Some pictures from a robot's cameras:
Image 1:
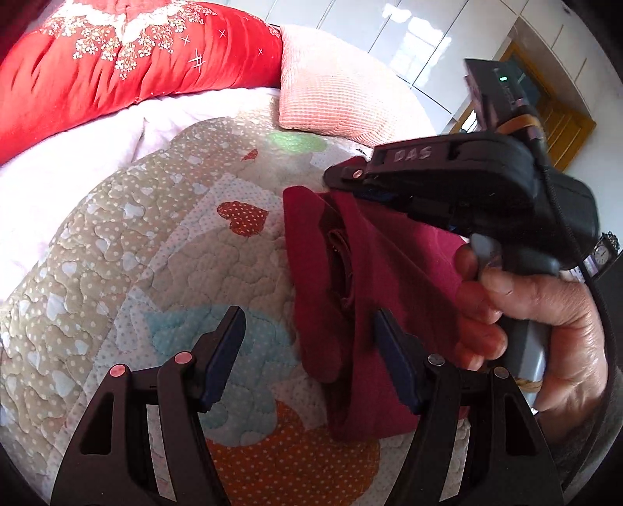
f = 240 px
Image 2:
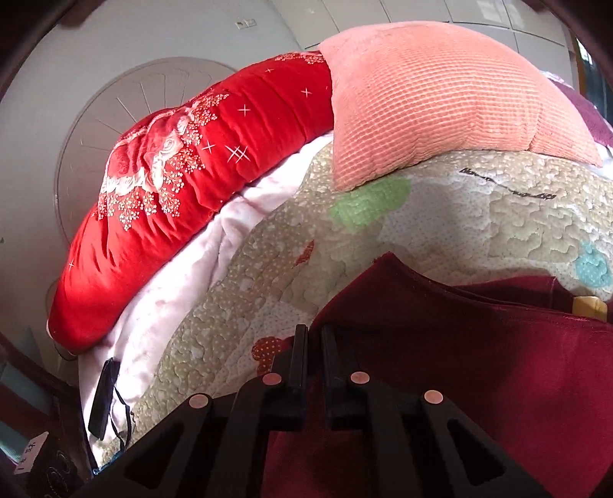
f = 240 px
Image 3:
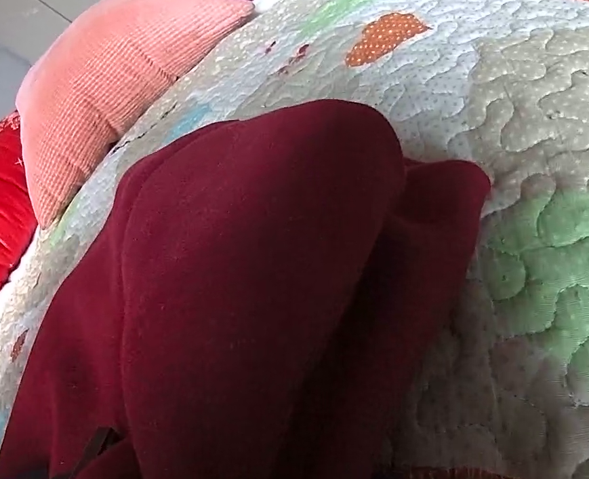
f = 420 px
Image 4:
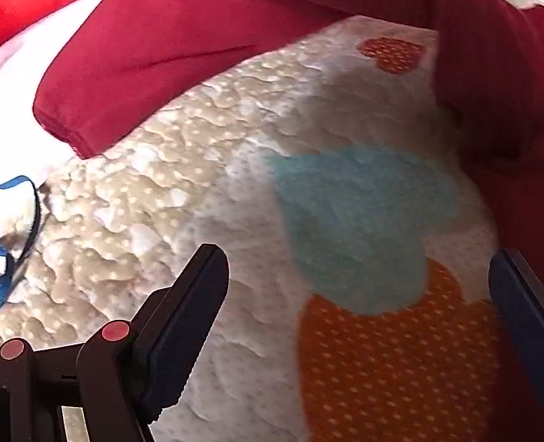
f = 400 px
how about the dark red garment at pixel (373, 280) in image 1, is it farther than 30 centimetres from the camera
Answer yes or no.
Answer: no
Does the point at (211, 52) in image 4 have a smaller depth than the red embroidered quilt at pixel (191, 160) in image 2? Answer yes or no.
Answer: yes
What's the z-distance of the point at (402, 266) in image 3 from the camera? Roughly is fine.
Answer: 11 centimetres
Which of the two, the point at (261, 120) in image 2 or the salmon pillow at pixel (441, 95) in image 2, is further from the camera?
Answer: the point at (261, 120) in image 2
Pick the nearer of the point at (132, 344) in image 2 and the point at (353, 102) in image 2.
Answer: the point at (353, 102) in image 2
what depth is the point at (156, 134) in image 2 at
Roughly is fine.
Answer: 30 centimetres
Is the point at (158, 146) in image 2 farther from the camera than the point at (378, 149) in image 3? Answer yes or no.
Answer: yes
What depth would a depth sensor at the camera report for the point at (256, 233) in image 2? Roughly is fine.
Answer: 30 centimetres
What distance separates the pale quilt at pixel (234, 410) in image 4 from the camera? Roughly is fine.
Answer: 14 centimetres
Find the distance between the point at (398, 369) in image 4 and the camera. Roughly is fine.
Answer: 14 centimetres
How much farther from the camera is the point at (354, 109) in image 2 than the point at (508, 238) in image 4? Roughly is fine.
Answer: 7 centimetres
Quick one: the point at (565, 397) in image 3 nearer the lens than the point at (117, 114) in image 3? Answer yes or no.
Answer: yes
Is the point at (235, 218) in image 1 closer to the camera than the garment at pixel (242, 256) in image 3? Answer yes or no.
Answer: no
